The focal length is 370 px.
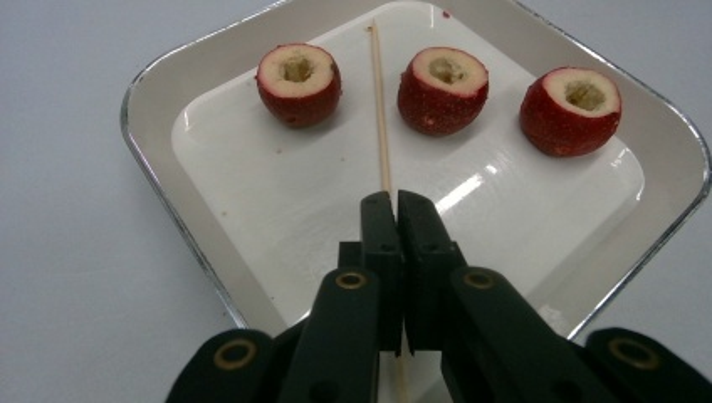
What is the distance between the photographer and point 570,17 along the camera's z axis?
0.173 meters

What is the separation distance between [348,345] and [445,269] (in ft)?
0.093

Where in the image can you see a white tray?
[209,252]

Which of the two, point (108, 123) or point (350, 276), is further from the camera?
point (108, 123)

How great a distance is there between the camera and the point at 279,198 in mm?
122

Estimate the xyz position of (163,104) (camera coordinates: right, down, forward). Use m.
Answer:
(-0.070, -0.035, 0.131)

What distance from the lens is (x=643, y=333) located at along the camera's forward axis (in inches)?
4.16

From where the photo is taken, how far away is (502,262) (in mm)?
113

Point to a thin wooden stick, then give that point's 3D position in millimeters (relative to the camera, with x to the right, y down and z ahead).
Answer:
[380, 101], at (9, -39, 142)

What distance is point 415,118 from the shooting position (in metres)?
0.125

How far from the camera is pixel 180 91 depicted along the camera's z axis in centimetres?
13.5

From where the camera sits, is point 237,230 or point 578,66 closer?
point 237,230

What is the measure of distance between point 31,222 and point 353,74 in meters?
0.125

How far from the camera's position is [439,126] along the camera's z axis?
124 mm

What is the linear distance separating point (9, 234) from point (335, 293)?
0.120 metres

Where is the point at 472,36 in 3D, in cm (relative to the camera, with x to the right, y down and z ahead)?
(5.2, -7.3, 16.1)

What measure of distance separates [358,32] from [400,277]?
4.83 inches

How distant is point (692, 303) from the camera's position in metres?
0.110

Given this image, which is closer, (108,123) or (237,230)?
(237,230)
